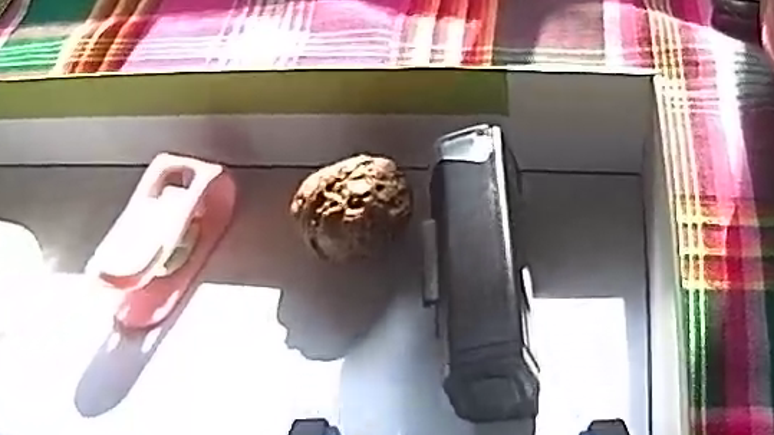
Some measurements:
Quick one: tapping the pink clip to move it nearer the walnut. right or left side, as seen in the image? Left
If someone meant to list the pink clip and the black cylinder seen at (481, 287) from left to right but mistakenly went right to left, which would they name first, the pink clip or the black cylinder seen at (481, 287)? The black cylinder
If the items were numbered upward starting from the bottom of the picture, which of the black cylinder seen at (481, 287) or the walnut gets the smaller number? The black cylinder
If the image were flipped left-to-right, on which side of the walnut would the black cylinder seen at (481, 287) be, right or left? Left
